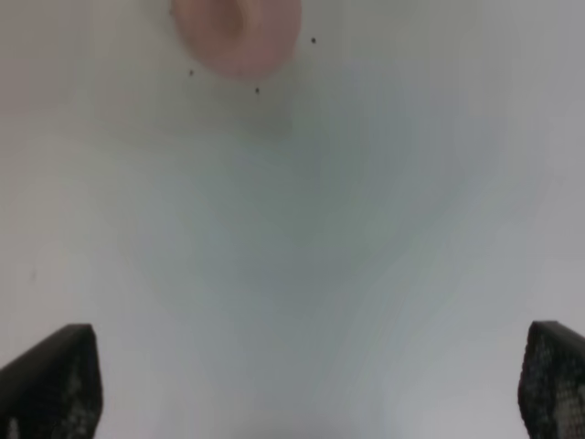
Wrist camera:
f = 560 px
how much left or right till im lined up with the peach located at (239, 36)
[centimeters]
Left: 2.4 centimeters.
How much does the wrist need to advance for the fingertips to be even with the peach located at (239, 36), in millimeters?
Approx. 193 millimeters.
